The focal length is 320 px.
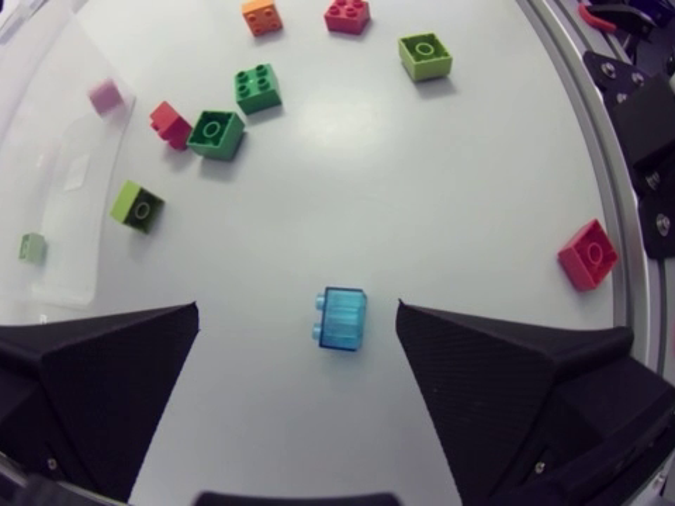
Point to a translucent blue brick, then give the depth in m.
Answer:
(341, 322), 0.157 m

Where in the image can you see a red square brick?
[589,253]

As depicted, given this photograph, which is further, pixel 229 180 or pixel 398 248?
pixel 229 180

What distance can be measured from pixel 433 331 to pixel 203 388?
0.552ft

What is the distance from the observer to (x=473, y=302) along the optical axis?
0.178 meters

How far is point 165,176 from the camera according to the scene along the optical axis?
0.750 feet

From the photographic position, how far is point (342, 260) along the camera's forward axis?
0.194 meters

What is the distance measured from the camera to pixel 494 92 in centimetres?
20.3

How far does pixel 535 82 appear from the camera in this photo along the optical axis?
0.200m

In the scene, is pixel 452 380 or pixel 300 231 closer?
pixel 452 380

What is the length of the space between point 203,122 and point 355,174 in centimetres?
12.3

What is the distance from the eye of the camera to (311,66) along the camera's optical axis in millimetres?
230

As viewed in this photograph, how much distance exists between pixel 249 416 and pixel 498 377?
0.559ft

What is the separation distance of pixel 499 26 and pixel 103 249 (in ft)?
1.383

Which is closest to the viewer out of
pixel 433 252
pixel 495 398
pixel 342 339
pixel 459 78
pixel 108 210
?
pixel 495 398

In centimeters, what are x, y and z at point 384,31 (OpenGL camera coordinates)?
(4.8, 19.2, -22.9)

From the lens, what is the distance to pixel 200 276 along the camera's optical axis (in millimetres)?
205

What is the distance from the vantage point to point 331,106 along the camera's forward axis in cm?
21.9

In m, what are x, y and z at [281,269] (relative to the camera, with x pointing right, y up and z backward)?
(-0.035, -0.010, -0.198)
